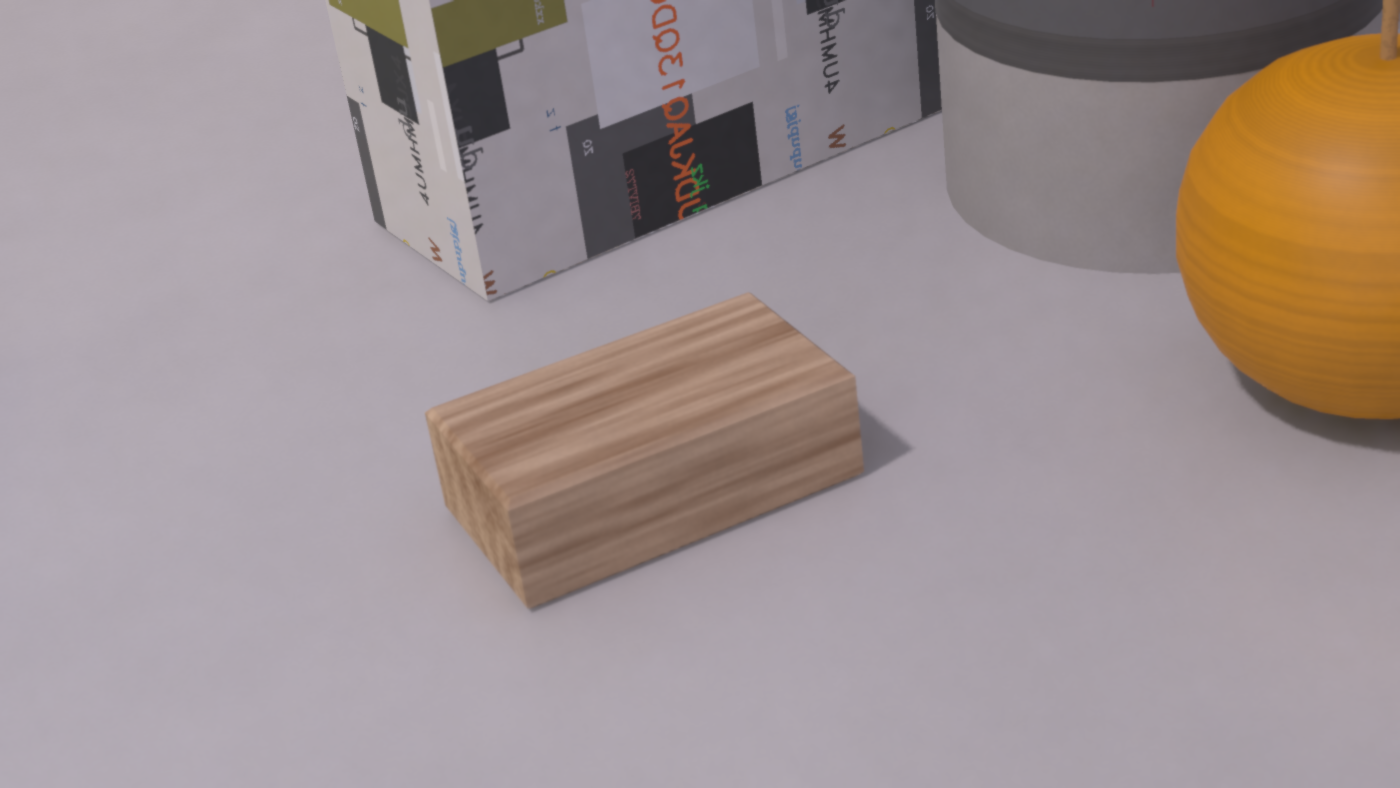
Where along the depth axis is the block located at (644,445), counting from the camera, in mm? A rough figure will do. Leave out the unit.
334
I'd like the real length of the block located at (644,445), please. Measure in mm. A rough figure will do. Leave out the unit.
70
